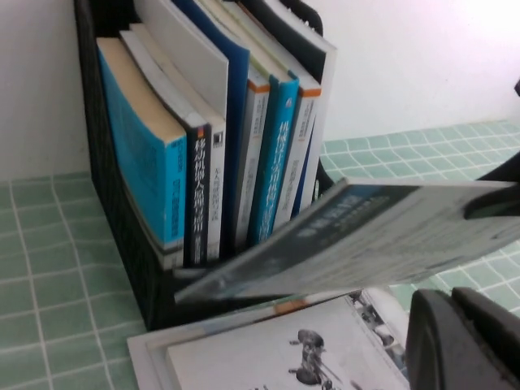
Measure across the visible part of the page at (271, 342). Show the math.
Physical size ≈ 22.0 cm
Opposite edges: (188, 342), (396, 342)
Size in the image = 396 - 188 = 208 px
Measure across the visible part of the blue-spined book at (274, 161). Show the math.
Physical size ≈ 2.2 cm
Opposite edges: (259, 159), (284, 163)
Size in the image = √((284 - 259)² + (163 - 159)²) = 25 px
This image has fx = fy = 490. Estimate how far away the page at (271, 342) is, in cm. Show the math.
Distance from the camera = focal length × physical size / size in the image = 490 × 22.0 / 208 = 51.8 cm
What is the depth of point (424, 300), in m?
0.11
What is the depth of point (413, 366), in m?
0.11
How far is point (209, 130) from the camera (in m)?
0.36
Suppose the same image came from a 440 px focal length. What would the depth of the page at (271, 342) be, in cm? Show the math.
Distance from the camera = focal length × physical size / size in the image = 440 × 22.0 / 208 = 46.5 cm
